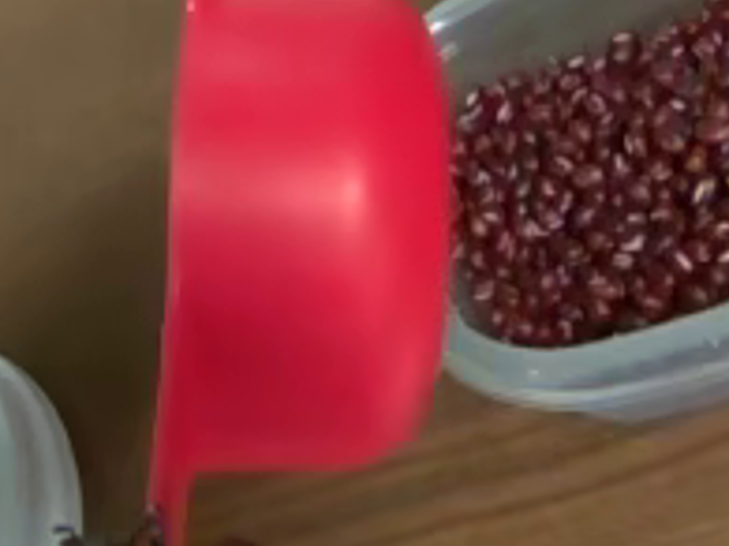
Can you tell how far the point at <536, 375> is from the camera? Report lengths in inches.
10.5 in
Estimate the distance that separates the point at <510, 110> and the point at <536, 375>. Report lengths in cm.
9.0 cm
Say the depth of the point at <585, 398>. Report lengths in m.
0.267 m
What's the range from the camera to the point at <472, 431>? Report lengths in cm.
34.8 cm
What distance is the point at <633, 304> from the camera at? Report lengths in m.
0.299 m
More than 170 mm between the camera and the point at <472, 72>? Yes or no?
yes
